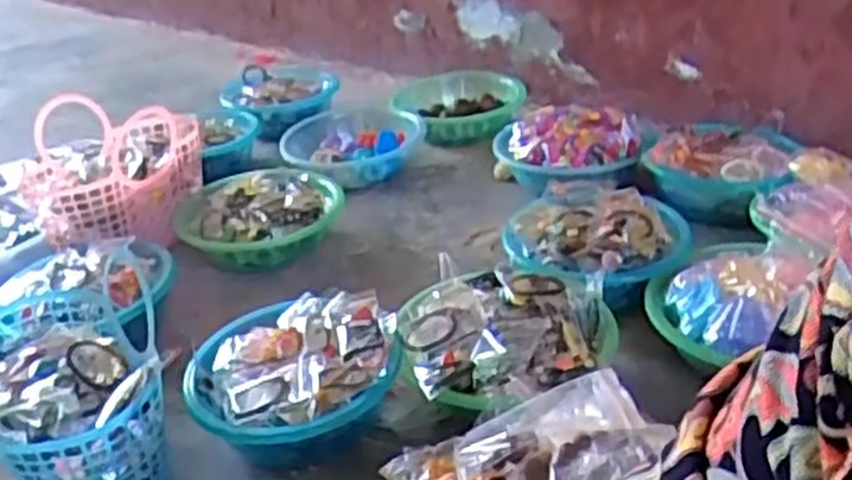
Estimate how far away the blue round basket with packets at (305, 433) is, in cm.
95.9
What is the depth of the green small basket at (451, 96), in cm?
161.5
